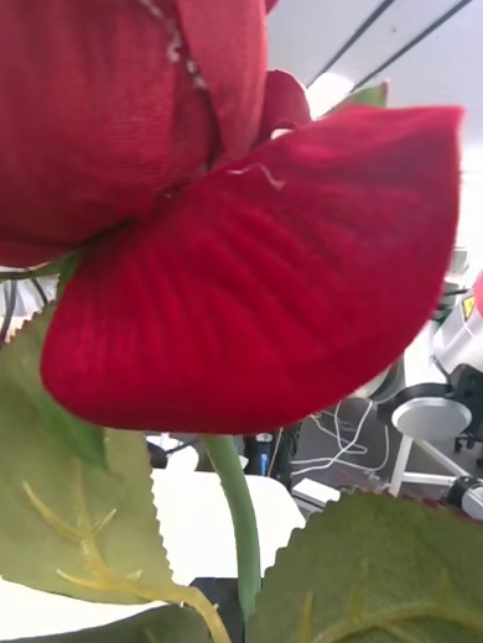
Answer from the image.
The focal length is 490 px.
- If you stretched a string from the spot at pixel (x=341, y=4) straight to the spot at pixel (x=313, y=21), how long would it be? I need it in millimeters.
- roughly 264 mm
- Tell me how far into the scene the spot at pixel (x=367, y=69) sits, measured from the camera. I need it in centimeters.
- roughly 378.3 cm
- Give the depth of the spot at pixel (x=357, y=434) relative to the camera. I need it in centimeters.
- roughly 361.2 cm
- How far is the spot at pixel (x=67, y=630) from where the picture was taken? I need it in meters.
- roughly 0.529 m
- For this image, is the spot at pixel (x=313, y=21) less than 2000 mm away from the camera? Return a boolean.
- false
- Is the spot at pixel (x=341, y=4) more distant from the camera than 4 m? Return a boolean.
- false
